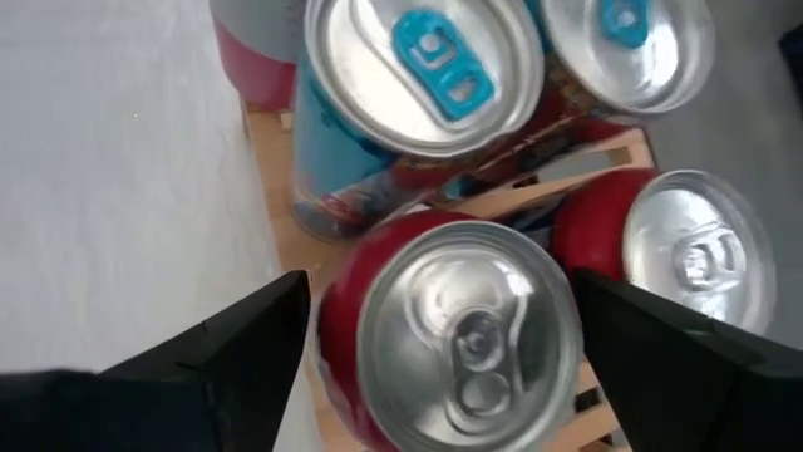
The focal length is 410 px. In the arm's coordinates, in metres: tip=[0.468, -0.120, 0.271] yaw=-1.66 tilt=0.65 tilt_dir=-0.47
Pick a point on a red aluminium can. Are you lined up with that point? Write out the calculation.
Red aluminium can: at (458, 333)
Going straight down, the gripper lands at: (440, 294)
Offset right in the picture ≈ -0.004 m
Offset up in the picture ≈ -0.009 m
Picture right, in the arm's axes = (cos(yaw), sin(yaw)) = (cos(-1.66), sin(-1.66)) = (-0.089, -0.996)
Picture up, in the arm's axes = (-sin(yaw), cos(yaw)) = (0.996, -0.089)
Move = offset right × picture right + offset up × picture up = -0.004 × (-0.089, -0.996) + (-0.009) × (0.996, -0.089) = (-0.009, 0.005) m
New position = tip + move = (0.468, -0.120) + (-0.009, 0.005) = (0.459, -0.115) m
Distance to move = √((-0.009)² + 0.005²) = 0.010 m
Lined up (within 0.02 m)? 0.010 < 0.02, so yes
